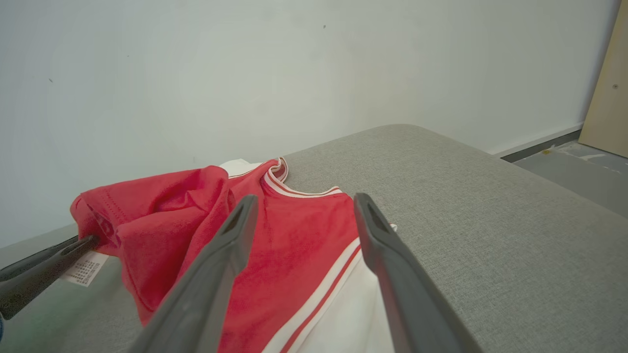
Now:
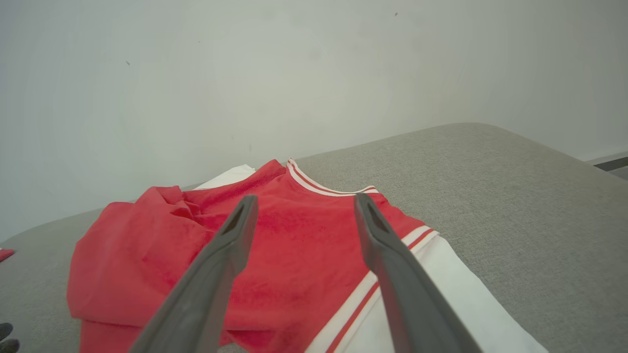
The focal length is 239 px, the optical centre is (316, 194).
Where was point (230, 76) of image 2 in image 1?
[164, 88]
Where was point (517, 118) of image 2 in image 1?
[441, 118]
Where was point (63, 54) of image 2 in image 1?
out of view
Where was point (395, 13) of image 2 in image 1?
[323, 26]
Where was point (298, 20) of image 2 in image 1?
[229, 32]
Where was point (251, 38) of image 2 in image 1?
[183, 50]
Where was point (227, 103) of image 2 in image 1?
[163, 116]
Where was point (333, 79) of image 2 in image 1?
[271, 88]
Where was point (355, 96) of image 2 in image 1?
[294, 104]
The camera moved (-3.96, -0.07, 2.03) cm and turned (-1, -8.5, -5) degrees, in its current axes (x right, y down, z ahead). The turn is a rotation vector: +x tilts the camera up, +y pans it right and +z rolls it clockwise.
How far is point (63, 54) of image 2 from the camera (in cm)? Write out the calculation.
Same point in image 1: out of view, so can't triangulate
Depth ≈ 47.4 cm
